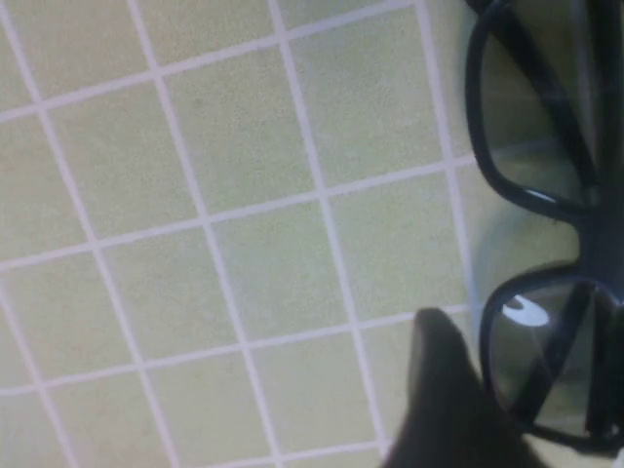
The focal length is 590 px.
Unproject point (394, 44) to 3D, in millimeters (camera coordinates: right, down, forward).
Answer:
(25, -60, 177)

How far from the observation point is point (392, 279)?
0.661ft

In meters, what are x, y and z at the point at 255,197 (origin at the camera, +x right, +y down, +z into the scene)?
(-0.018, -0.016, 0.197)

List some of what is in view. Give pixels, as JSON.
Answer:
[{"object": "glasses", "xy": [583, 229]}]

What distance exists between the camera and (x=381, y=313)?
206 mm

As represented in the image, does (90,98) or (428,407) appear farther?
(90,98)

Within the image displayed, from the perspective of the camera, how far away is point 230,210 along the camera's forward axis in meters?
0.199

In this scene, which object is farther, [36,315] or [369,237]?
[36,315]

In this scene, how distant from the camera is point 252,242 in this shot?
202mm

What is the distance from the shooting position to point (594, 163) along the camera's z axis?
0.178 metres

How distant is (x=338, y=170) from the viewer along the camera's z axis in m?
0.191

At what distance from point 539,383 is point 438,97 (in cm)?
10.2

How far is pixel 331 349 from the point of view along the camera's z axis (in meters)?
0.212

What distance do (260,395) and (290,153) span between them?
9.2 cm

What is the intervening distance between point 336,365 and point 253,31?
11.6 cm

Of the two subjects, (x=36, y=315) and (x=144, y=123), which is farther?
(x=36, y=315)

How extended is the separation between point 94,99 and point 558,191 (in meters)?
0.150

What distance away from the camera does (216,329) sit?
0.702 feet
